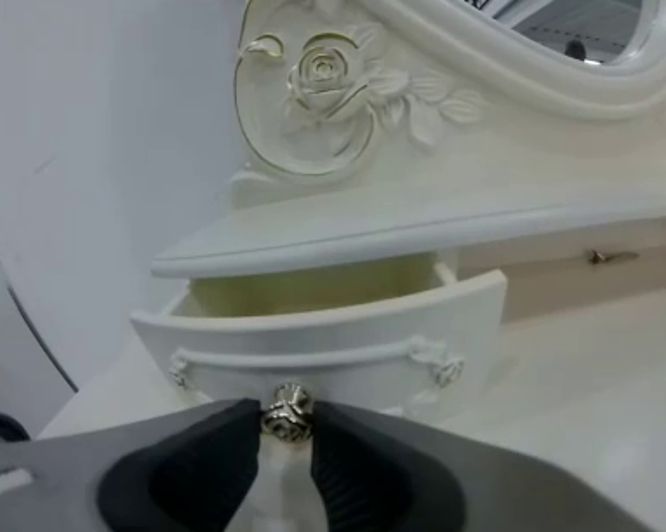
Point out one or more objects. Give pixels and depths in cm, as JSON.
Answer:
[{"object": "small metal knob", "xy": [289, 418], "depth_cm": 9.8}]

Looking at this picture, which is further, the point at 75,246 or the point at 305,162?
the point at 75,246

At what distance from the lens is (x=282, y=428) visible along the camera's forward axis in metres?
0.096

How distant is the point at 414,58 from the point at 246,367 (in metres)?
0.253

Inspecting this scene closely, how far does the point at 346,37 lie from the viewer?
172mm

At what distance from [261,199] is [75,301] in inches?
19.51

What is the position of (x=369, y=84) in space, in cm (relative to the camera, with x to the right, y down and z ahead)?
(3.3, -14.6, 19.1)

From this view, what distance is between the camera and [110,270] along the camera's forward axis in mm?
338

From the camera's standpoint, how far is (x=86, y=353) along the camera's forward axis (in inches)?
17.81

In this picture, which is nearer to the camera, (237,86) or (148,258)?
(237,86)

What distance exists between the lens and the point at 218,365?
0.107m

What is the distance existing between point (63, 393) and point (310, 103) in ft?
3.548

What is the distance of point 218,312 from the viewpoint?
154mm

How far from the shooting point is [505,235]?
0.110 meters

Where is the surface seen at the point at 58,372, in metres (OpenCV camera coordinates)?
(-0.827, 0.330, 0.499)

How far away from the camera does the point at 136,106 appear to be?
0.236 meters

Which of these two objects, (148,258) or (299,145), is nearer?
(299,145)

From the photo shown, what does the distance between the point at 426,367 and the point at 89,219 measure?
0.477m
